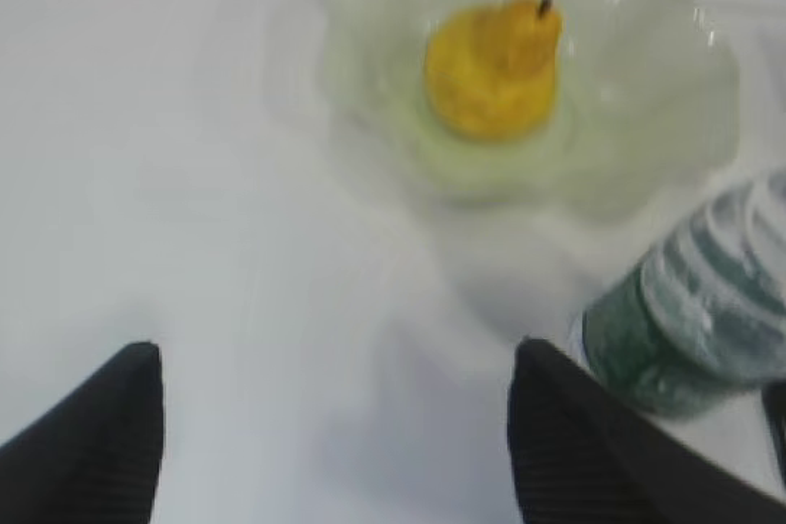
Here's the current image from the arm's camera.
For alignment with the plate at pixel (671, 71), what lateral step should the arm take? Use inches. About 7.2 in to the right, I think.
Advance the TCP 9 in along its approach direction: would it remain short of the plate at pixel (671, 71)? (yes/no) yes
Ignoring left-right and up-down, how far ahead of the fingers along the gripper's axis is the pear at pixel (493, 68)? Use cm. Approximately 24.4 cm.
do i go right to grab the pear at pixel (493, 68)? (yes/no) yes
